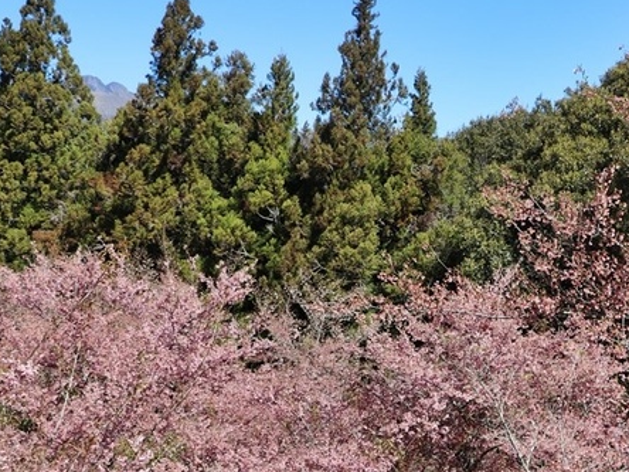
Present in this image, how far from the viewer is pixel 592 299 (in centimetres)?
1072

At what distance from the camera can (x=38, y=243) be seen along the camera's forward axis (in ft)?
75.1

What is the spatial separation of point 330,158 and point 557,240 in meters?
8.88

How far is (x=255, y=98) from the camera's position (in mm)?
22939

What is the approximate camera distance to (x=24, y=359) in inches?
449

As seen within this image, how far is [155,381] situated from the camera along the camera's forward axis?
387 inches

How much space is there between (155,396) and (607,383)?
5253mm

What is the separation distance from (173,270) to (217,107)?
5306 mm

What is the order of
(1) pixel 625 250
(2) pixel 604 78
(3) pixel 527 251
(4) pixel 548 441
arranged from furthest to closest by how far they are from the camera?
1. (2) pixel 604 78
2. (3) pixel 527 251
3. (1) pixel 625 250
4. (4) pixel 548 441

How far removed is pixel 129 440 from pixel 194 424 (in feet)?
7.64

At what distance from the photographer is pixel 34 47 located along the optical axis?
24981 millimetres

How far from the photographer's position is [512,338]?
8.50m

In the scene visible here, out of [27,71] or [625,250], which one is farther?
[27,71]

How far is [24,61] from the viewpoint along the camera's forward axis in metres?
25.0

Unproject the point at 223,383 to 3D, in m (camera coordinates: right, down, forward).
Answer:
(-1.27, 2.11, 11.83)

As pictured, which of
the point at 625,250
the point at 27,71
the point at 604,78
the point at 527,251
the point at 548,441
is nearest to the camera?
the point at 548,441

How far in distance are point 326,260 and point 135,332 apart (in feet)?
24.9

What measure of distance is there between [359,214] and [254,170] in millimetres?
3281

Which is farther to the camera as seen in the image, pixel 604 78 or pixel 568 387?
pixel 604 78

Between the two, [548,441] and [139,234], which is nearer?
[548,441]

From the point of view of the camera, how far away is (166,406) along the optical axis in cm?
999

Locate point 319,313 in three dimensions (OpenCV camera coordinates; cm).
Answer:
(12, 149, 1564)

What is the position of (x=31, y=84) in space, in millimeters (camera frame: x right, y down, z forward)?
(-7652, -4108, 24354)
